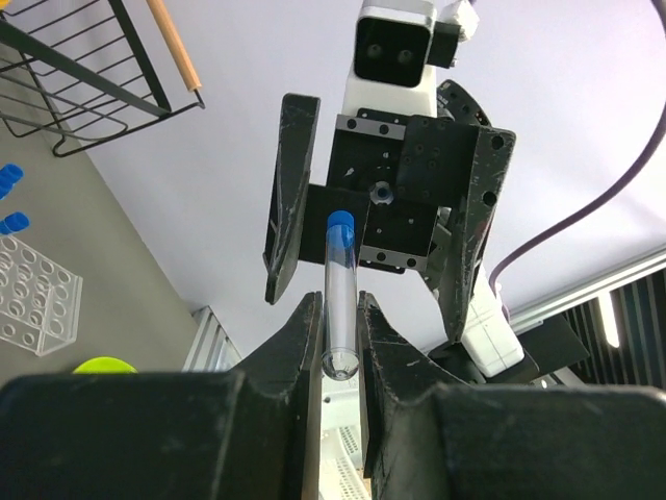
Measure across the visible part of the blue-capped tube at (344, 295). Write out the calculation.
Physical size ~ 1.1 cm
Opposite edges: (325, 295), (356, 295)
Apparent size = 356 - 325 = 31 px
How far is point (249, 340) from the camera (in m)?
0.804
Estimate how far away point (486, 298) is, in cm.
42.0
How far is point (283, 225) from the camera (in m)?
0.199
